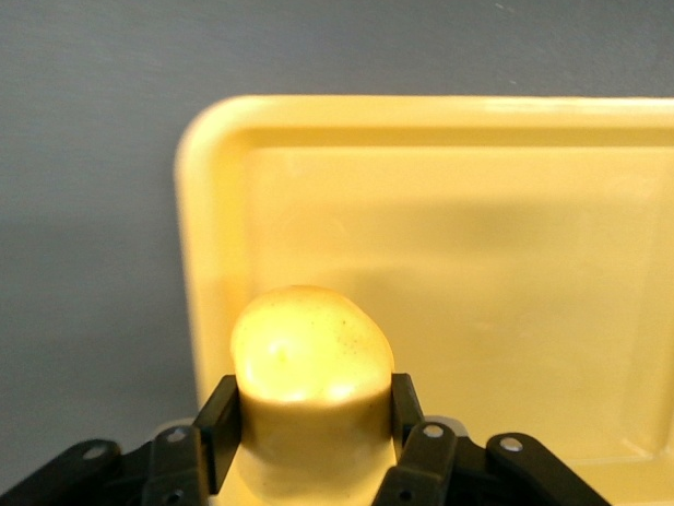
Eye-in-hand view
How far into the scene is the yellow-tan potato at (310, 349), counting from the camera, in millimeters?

138 millimeters

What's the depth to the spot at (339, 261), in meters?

0.244 meters

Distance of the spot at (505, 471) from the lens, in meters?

0.099 meters

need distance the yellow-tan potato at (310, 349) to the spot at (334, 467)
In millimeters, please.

40 millimeters

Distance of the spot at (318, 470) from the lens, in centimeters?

13.8 centimeters

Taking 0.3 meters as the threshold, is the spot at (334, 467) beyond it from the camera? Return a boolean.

False

